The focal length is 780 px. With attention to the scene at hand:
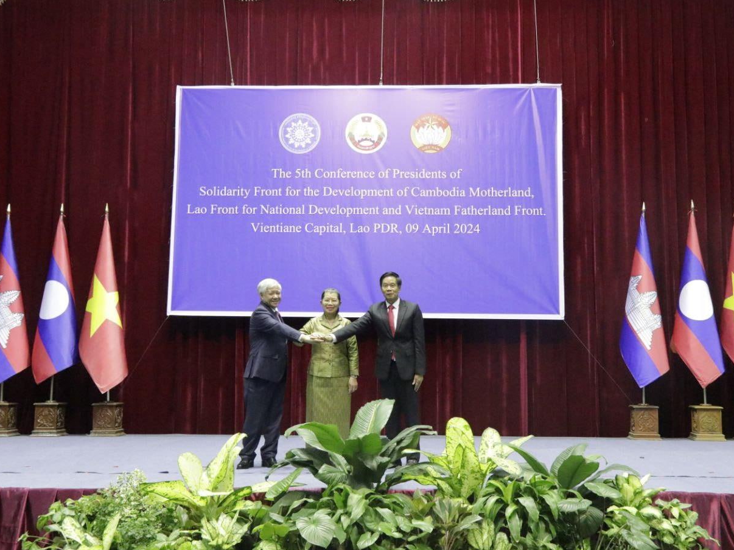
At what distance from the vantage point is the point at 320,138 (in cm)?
584

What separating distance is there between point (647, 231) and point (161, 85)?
389 cm

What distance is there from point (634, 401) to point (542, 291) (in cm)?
109

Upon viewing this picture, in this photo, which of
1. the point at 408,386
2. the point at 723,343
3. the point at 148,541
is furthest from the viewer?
the point at 723,343

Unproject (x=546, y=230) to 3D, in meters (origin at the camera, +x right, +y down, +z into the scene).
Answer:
(1.30, -0.33, 5.64)

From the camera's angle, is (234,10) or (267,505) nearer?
(267,505)

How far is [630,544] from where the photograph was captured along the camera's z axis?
105 inches

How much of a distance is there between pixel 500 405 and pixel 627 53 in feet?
9.39

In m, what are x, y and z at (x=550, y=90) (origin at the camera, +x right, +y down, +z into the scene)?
(1.36, -1.37, 5.78)

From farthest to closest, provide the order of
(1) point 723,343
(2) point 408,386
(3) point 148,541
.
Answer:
1. (1) point 723,343
2. (2) point 408,386
3. (3) point 148,541

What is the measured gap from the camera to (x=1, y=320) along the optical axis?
556 centimetres

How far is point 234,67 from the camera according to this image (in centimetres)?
610

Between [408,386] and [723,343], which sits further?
[723,343]

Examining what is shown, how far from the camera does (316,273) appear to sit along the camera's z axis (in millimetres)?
5682

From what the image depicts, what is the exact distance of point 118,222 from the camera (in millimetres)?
6015

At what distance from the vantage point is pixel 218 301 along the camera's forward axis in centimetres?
569

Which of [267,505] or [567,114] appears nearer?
[267,505]

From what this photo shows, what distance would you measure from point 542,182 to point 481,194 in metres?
0.46

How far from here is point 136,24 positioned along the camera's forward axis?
6.18 meters

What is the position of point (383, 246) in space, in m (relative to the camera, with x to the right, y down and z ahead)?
(0.12, -0.21, 5.69)

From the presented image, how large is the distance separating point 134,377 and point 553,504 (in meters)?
4.02

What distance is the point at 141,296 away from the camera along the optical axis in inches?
235

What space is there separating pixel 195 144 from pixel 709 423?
4218 mm
